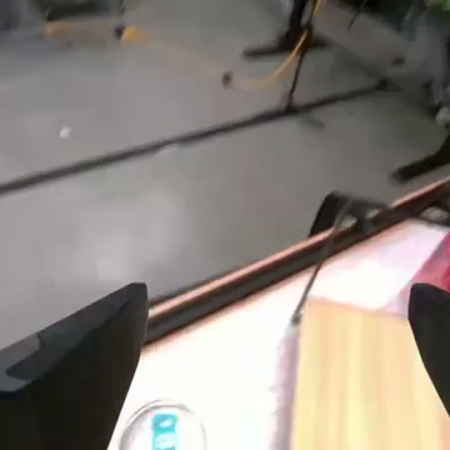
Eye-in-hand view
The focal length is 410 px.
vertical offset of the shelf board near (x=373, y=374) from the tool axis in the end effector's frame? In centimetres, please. Down 20 centimetres
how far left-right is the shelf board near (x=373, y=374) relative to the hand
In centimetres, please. Right 11 centimetres
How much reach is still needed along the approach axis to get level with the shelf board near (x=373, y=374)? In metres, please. Around 0.21 metres
